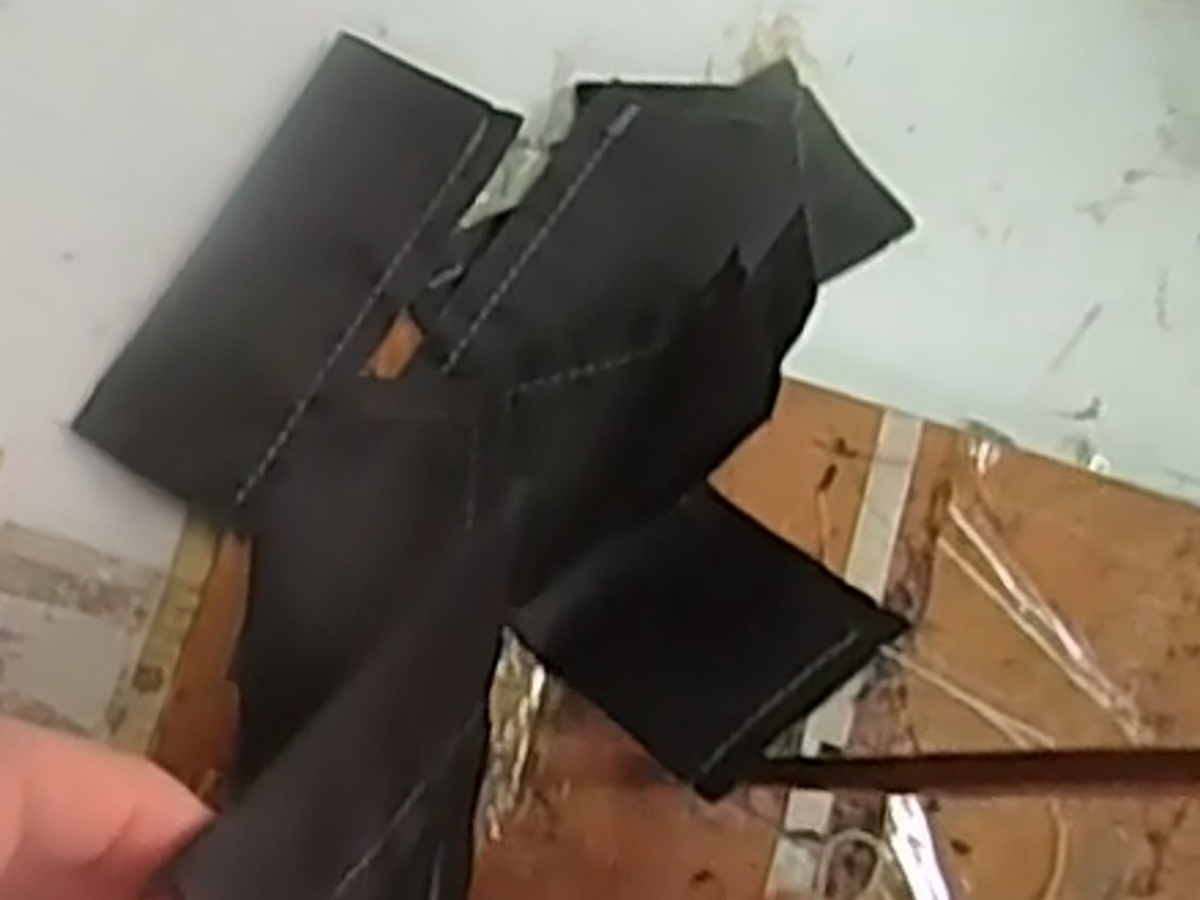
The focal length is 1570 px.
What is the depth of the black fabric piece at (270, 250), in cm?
36.6
